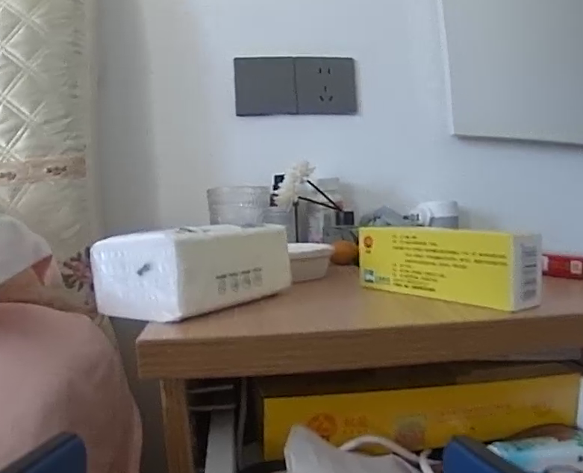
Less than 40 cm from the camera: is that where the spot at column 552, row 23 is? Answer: nope
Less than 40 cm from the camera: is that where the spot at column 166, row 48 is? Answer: nope
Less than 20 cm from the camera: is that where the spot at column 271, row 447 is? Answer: nope
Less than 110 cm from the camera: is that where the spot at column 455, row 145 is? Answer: yep
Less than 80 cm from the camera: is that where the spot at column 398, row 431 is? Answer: yep
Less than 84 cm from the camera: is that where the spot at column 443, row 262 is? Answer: yep
